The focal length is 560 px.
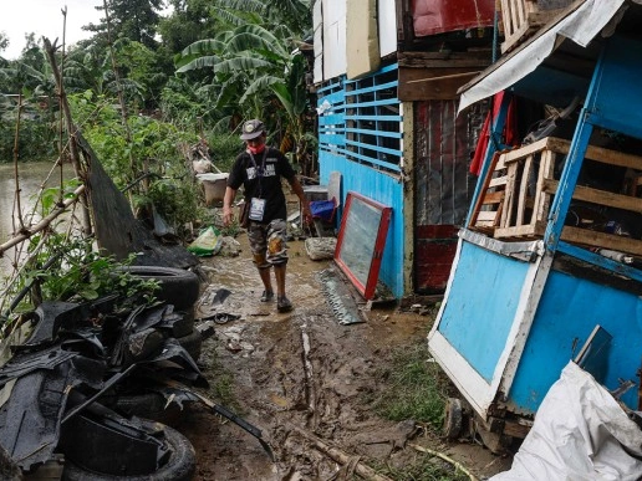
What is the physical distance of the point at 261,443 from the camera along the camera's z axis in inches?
139

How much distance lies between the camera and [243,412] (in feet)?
13.6

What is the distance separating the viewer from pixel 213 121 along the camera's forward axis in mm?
19637

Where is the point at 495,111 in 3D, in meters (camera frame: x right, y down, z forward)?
(1.47, -1.09, 4.65)

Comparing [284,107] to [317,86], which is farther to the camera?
[284,107]

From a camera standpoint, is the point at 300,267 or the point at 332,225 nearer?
the point at 300,267

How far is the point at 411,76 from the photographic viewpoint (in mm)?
5629

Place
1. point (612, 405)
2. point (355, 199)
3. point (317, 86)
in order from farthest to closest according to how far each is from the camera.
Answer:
point (317, 86)
point (355, 199)
point (612, 405)

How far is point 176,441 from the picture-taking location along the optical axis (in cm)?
318

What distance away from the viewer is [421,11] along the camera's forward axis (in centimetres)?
550

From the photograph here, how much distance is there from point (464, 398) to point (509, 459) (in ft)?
1.58

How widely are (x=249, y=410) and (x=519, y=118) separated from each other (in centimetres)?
334

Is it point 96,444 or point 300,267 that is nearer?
point 96,444

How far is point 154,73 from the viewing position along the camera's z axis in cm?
2888

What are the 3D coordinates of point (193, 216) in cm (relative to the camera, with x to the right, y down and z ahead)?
(-220, -41, 974)

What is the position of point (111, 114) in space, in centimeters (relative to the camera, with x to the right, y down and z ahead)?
(-314, -189, 851)

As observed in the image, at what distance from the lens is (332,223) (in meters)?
9.66

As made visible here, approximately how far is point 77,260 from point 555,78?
384 cm

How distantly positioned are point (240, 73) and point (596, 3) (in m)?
13.2

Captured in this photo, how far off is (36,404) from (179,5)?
1542 inches

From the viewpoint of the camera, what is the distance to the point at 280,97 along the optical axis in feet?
44.6

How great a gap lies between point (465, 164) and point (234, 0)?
43.3 ft

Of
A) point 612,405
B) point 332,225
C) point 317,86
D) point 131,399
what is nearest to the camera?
point 612,405
